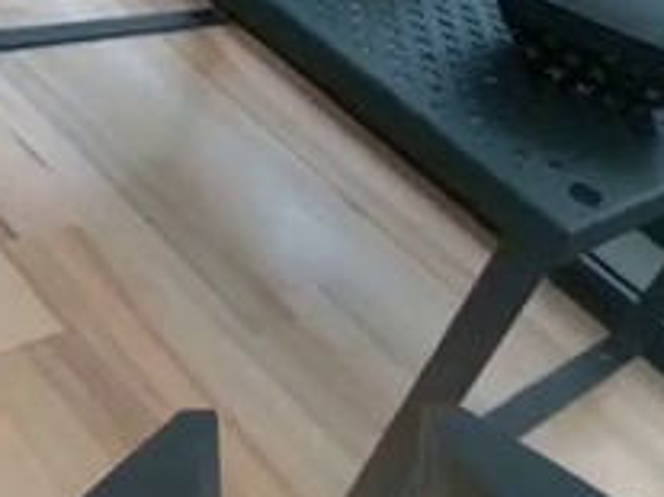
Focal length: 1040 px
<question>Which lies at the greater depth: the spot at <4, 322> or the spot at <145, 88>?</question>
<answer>the spot at <145, 88></answer>
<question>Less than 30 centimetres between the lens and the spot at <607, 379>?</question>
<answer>no</answer>
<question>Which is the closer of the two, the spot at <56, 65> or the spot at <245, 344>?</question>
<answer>the spot at <245, 344></answer>
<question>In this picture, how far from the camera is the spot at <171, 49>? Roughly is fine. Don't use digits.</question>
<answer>fifty-eight centimetres</answer>
